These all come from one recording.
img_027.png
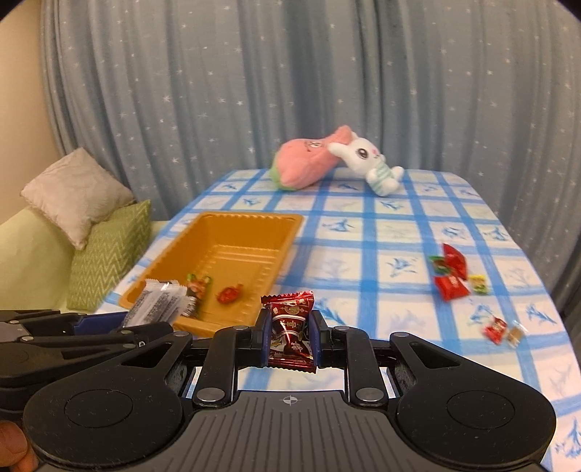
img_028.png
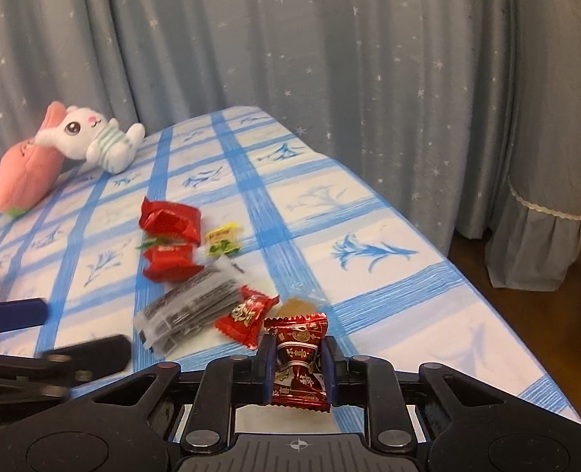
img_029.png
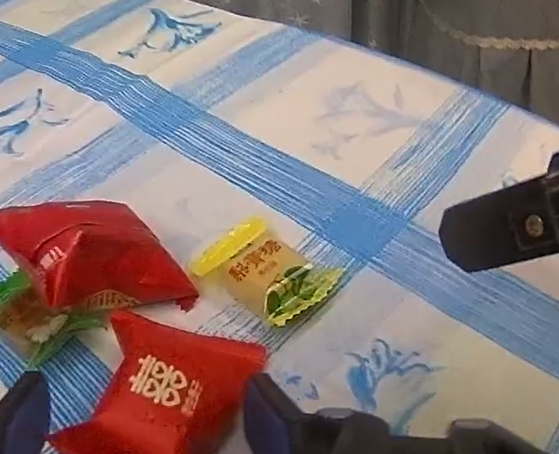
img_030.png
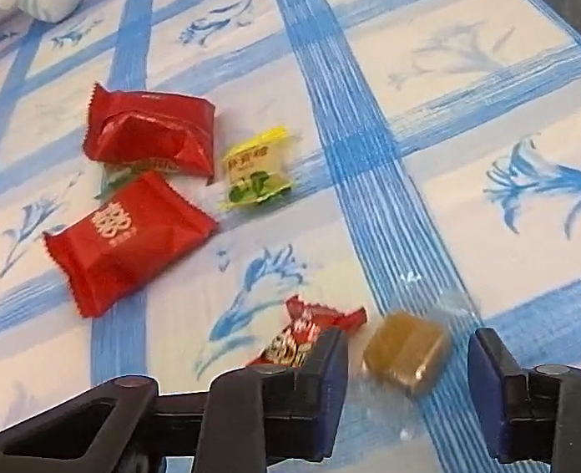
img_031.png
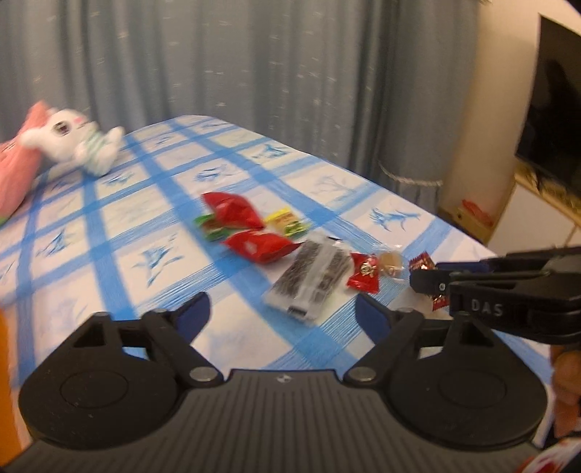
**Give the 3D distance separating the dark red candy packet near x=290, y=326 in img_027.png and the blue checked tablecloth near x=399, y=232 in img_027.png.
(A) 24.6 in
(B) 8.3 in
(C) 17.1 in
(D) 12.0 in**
C

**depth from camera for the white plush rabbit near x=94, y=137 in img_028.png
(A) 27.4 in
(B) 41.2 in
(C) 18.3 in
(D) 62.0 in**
C

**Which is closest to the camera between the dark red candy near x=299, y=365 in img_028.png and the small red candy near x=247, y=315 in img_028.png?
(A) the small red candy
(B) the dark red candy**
B

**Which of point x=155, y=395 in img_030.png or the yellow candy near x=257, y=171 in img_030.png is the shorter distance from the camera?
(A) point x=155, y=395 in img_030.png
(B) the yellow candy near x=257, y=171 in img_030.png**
A

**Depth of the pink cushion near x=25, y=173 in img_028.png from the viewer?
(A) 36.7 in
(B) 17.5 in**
B

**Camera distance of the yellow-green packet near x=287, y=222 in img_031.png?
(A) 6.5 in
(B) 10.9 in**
B

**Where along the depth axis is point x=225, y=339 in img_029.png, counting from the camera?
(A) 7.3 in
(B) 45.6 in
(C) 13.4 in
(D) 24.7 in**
A

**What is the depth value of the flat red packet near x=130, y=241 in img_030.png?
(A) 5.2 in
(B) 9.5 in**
B

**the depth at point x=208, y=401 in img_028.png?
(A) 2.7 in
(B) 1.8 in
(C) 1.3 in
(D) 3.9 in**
A

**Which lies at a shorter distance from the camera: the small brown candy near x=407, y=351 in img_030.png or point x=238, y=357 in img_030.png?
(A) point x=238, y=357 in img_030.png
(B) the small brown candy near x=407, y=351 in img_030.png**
B

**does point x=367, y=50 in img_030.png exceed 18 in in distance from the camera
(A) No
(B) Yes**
A

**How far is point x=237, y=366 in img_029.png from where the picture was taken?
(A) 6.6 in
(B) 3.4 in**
A

